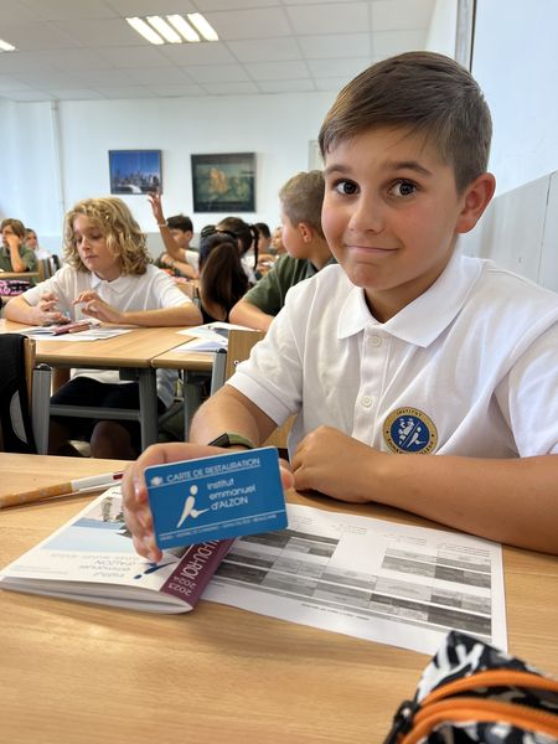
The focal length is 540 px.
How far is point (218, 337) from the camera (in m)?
2.121
